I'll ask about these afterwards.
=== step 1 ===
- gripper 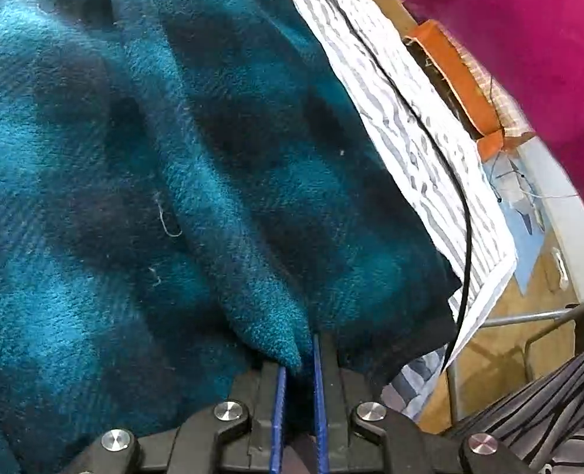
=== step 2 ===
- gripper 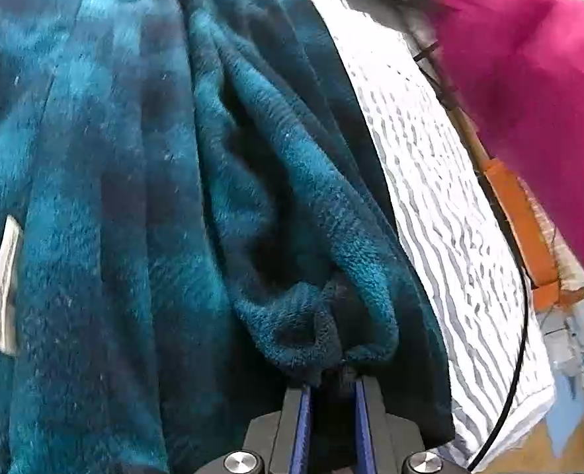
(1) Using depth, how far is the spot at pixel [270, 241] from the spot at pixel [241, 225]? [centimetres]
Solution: 1.1 centimetres
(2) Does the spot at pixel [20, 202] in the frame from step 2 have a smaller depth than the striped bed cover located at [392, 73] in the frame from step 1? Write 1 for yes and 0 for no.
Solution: 1
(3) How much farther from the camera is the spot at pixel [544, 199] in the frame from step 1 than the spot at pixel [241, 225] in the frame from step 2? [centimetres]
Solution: 225.6 centimetres
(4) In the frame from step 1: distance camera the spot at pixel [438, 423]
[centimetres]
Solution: 73.7 centimetres
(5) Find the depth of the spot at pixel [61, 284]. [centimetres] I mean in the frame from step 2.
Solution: 8.8 centimetres
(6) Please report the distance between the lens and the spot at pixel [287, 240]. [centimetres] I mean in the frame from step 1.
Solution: 14.4 centimetres
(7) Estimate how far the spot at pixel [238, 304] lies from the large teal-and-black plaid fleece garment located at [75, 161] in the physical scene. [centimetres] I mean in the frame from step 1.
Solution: 7.4 centimetres
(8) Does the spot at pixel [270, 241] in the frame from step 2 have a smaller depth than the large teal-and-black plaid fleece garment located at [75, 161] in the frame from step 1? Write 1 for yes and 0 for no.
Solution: 0
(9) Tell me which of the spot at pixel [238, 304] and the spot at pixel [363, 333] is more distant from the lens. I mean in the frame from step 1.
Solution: the spot at pixel [363, 333]
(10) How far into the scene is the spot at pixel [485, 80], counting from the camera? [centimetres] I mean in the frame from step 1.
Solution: 148.4 centimetres
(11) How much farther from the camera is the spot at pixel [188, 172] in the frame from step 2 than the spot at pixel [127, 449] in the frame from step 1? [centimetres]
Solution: 7.5 centimetres
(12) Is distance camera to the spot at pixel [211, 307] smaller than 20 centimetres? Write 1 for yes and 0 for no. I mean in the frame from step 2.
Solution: 1
